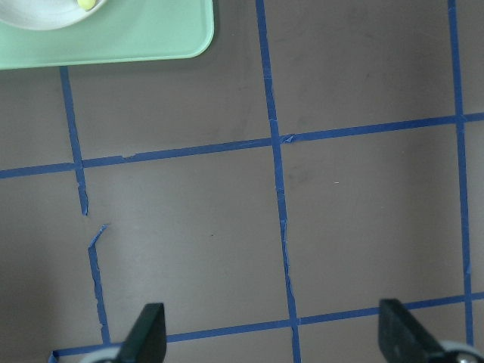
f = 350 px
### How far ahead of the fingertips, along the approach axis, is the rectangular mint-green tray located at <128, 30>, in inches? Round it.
The gripper's remaining advance to be level with the rectangular mint-green tray located at <128, 30> is 11 in.

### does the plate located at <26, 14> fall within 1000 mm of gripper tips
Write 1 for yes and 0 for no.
1

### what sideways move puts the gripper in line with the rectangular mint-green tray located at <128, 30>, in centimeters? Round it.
Relative to the jaws, the side-to-side position of the rectangular mint-green tray located at <128, 30> is 15 cm to the left.

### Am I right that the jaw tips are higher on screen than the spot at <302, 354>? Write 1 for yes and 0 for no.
1.

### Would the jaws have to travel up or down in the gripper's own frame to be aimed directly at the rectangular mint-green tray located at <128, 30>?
In the gripper's frame, the vertical direction toward the rectangular mint-green tray located at <128, 30> is up.

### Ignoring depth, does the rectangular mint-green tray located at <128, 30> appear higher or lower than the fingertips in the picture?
In the picture, the rectangular mint-green tray located at <128, 30> appears higher than the fingertips.

